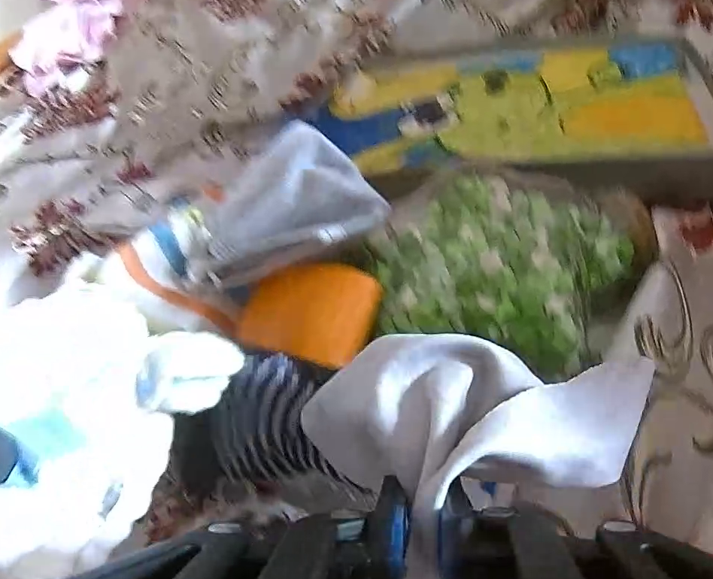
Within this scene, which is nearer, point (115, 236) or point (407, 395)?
point (407, 395)

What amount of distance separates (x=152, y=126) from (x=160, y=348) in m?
0.509

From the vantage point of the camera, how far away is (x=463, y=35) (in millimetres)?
584

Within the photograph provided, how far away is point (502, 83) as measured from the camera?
51.4cm

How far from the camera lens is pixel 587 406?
0.437 ft

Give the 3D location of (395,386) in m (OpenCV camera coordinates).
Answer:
(0.010, 0.025, 0.141)

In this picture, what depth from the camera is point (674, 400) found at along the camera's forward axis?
223mm

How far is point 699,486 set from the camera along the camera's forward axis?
0.632 ft

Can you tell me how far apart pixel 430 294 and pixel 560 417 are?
0.452 ft

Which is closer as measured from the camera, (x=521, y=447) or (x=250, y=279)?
(x=521, y=447)

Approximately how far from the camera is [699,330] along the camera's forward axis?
247 millimetres

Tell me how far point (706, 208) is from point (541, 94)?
0.737 ft

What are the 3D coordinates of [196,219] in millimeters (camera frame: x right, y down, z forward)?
(-90, -40, 303)

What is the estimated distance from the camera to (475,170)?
315mm

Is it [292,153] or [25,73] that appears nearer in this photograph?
[292,153]

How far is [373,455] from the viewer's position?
0.456ft

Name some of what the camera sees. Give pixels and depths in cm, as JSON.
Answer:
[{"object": "plain white cloth", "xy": [473, 411], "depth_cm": 13.5}, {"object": "printed cloth", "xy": [35, 434], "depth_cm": 14.1}]

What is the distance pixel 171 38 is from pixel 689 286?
2.209ft
